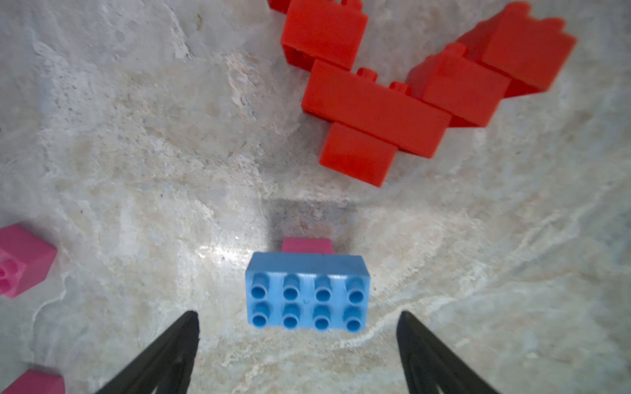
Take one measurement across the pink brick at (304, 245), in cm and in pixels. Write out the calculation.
True size: about 3.2 cm
Opposite edges: (282, 244), (333, 247)
Size in pixels = sqrt((333 - 282)^2 + (247 - 244)^2) = 51 px
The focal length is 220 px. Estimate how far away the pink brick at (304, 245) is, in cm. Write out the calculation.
Depth = focal length * true size / size in pixels = 220 * 3.2 / 51 = 13.8 cm
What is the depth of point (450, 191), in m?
0.14
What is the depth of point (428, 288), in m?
0.15
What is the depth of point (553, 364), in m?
0.17
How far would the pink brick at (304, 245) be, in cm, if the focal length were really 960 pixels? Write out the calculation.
Depth = focal length * true size / size in pixels = 960 * 3.2 / 51 = 60.2 cm
